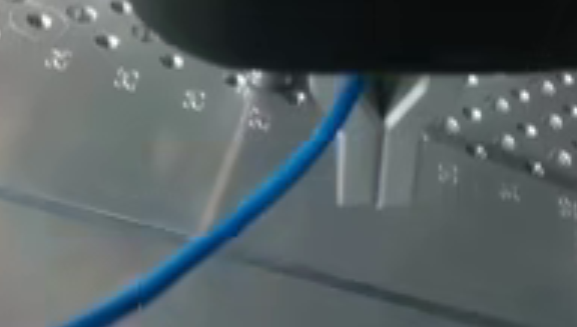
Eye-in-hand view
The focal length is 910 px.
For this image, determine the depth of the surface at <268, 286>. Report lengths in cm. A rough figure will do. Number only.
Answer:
22
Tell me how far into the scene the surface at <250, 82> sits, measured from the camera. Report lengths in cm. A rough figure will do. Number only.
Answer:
28
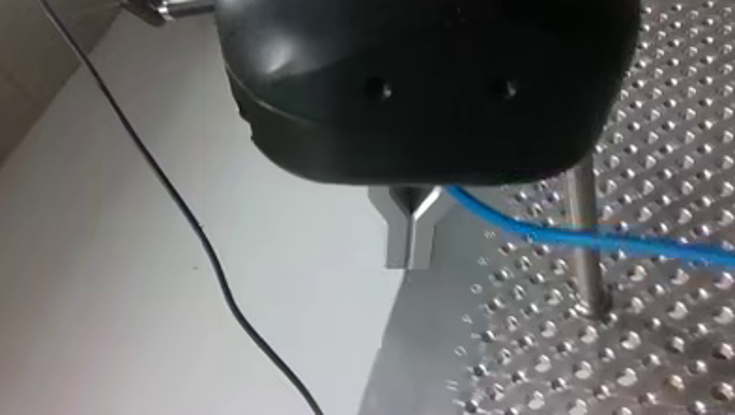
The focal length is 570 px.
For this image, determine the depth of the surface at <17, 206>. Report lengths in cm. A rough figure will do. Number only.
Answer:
167
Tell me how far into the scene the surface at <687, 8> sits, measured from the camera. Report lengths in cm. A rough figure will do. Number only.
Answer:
42
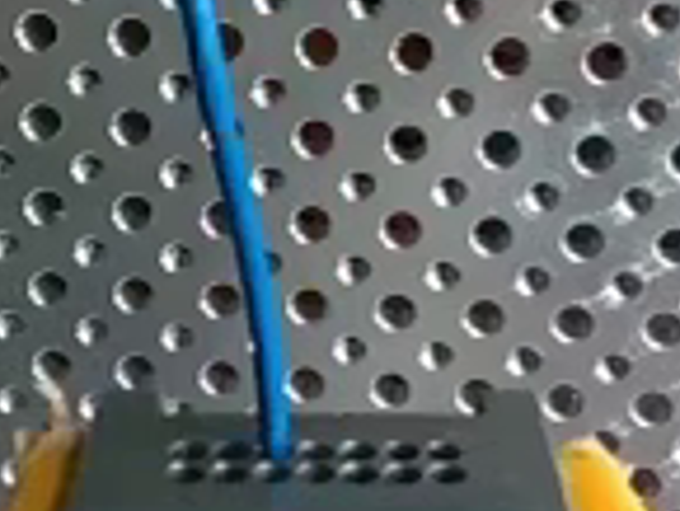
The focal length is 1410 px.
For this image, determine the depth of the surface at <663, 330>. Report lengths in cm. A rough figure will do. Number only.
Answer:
32
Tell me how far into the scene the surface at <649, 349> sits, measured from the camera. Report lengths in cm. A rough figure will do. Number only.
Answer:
32
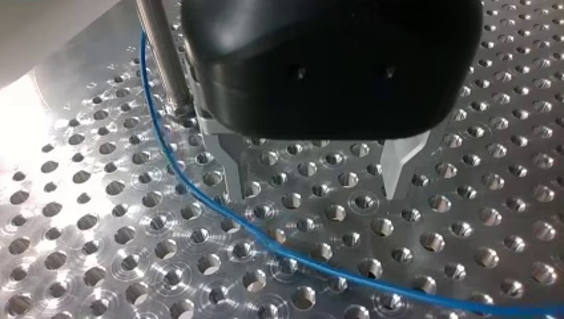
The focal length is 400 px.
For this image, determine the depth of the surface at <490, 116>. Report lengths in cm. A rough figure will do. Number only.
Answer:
21
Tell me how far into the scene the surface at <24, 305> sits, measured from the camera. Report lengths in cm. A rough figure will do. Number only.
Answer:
16
